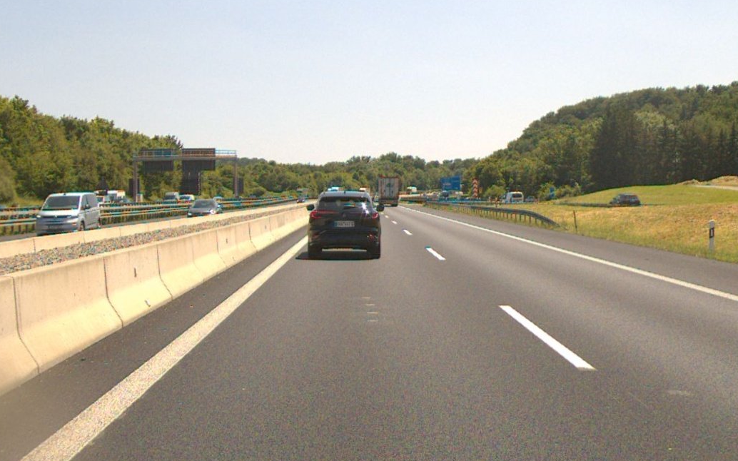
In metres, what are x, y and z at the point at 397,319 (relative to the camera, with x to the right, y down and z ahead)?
(0.36, 1.06, 14.45)

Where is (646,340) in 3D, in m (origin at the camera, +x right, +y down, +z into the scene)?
(3.03, 1.14, 12.53)

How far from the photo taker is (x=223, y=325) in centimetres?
1359

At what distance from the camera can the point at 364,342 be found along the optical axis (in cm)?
1216

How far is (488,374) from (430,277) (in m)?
11.5

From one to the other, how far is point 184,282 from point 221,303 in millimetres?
2040

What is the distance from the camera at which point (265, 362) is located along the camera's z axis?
10614 millimetres

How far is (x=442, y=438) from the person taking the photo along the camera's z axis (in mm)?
7318

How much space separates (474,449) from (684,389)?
8.97 ft

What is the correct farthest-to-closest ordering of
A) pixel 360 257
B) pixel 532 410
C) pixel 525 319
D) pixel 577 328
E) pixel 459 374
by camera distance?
pixel 360 257, pixel 525 319, pixel 577 328, pixel 459 374, pixel 532 410

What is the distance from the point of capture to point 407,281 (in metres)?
20.7

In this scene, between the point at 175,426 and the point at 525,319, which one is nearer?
the point at 175,426

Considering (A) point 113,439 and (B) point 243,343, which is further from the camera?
(B) point 243,343

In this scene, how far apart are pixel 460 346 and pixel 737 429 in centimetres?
443

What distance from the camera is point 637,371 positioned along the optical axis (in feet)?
33.4

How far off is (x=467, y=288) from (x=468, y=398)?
10184mm

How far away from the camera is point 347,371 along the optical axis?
33.3 feet

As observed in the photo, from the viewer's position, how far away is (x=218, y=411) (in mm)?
8258

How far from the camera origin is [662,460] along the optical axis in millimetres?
6744

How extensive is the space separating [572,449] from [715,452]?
2.81 ft

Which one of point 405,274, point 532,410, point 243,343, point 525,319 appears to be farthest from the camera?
point 405,274

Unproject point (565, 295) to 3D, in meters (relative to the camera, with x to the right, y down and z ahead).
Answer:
(3.10, 0.97, 18.13)
